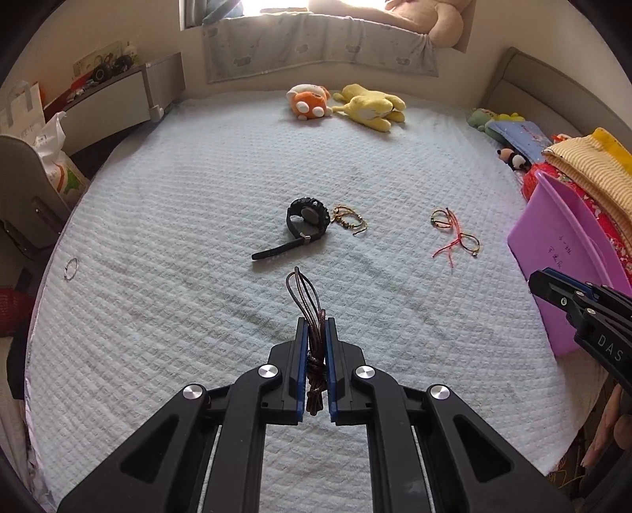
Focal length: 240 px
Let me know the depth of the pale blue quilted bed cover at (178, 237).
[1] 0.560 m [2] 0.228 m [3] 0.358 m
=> 3
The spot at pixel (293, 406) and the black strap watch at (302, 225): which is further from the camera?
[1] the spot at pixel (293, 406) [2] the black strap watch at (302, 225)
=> 2
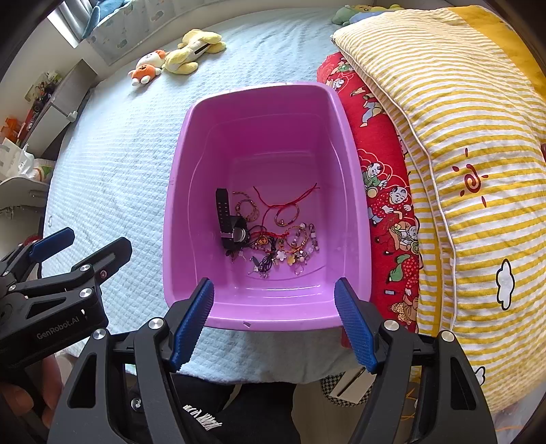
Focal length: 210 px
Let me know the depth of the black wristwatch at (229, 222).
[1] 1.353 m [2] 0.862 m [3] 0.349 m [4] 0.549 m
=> 3
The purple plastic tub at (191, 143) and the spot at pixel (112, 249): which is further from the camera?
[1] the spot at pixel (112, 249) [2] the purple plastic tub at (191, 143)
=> 2
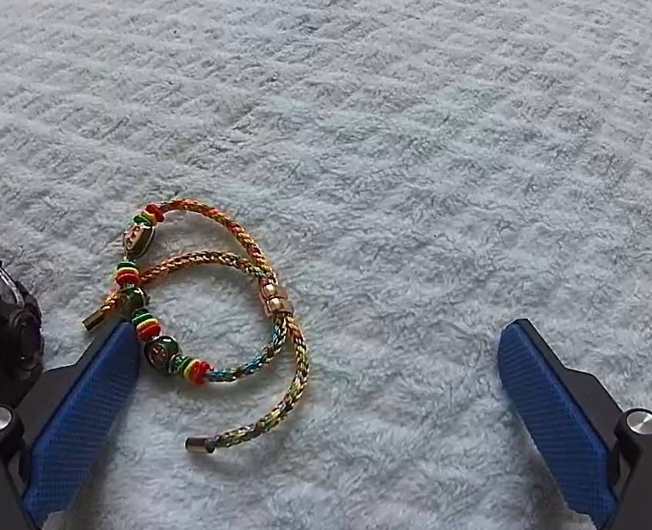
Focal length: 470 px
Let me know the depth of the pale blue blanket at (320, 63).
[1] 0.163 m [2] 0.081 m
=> 1
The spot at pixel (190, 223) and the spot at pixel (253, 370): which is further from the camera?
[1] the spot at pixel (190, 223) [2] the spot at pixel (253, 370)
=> 1
